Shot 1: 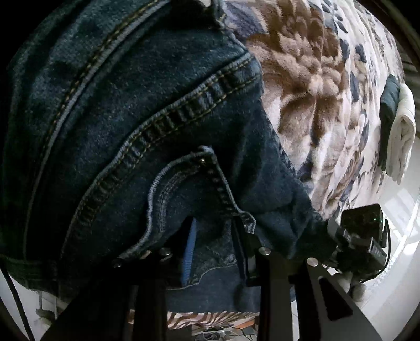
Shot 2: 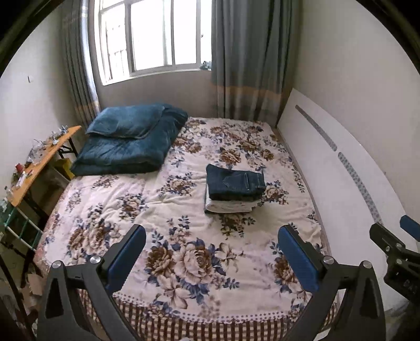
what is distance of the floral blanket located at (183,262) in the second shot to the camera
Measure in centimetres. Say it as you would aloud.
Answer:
sixty-two centimetres
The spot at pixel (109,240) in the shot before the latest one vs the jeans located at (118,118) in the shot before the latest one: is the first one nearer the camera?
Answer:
nope
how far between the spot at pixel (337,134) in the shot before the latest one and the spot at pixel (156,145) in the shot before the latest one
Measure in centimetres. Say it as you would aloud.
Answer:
eighteen centimetres
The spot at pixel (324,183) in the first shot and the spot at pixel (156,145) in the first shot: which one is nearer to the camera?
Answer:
the spot at pixel (156,145) in the first shot
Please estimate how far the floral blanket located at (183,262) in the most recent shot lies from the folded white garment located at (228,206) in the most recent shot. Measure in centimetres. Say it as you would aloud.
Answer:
thirty-four centimetres
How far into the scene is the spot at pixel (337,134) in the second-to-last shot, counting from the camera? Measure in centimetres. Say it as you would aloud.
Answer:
thirteen centimetres
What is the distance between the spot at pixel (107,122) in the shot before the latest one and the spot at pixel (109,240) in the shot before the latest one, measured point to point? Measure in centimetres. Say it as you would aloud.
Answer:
seven centimetres
